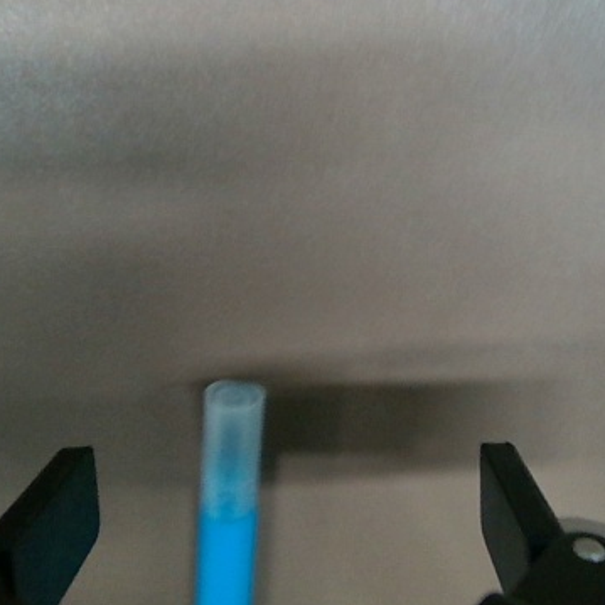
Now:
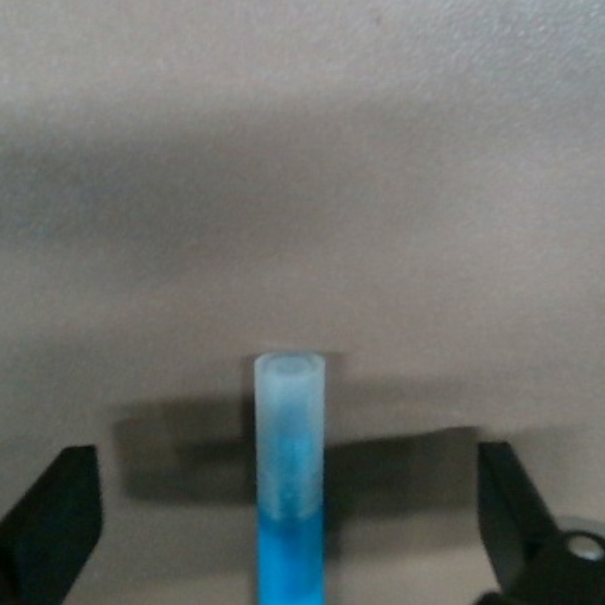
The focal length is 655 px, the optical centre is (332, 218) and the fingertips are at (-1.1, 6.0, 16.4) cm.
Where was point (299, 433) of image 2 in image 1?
[237, 453]
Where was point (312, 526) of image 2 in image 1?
[244, 526]
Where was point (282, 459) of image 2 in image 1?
[221, 472]
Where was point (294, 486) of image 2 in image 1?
[230, 493]
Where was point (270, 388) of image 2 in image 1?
[214, 415]
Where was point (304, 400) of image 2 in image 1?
[243, 428]
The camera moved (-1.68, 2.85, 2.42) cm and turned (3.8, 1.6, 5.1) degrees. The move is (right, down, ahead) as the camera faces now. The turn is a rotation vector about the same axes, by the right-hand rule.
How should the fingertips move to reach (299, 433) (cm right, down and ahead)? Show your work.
In image 1: (237, 453)
Lens distortion: small
With the camera's turn undone = (237, 453) rotated by (-3.8, -1.6, -5.1) degrees = (239, 513)
Parallax in y = 513 - 433 = 80 px
Pixels from centre = 513 - 218 = 295 px
Depth = (focal length * move down - pixels from centre * move ahead) / parallax = (655 * 2.85 - 295 * 2.42) / 80 = (1866.75 - 713.9) / 80 = 1152.85 / 80 = 14.4 cm
Right of the camera = (x - centre x) * depth / focal length = (299 - 332) * 14.4 / 655 = -0.7 cm
Down from the camera = (y - centre y) * depth / focal length = (433 - 218) * 14.4 / 655 = 4.7 cm
Offset = (right, down, depth) - fingertips = (-0.7, 4.7, 14.4) - (-1.1, 6.0, 16.4) = (0.4, -1.3, -2.0) cm
Between the fingers? maybe
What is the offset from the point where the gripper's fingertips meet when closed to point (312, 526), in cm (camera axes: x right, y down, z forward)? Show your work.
In image 1: (244, 526)
Lens distortion: small
With the camera's turn undone = (244, 526) rotated by (-3.8, -1.6, -5.1) degrees = (253, 590)
Parallax in y = 590 - 526 = 64 px
Pixels from centre = 590 - 218 = 372 px
Depth = (focal length * move down - pixels from centre * move ahead) / parallax = (655 * 2.85 - 372 * 2.42) / 64 = (1866.75 - 900.24) / 64 = 966.51 / 64 = 15.1 cm
Right of the camera = (x - centre x) * depth / focal length = (312 - 332) * 15.1 / 655 = -0.5 cm
Down from the camera = (y - centre y) * depth / focal length = (526 - 218) * 15.1 / 655 = 7.1 cm
Offset = (right, down, depth) - fingertips = (-0.5, 7.1, 15.1) - (-1.1, 6.0, 16.4) = (0.6, 1.1, -1.3) cm
Between the fingers? maybe
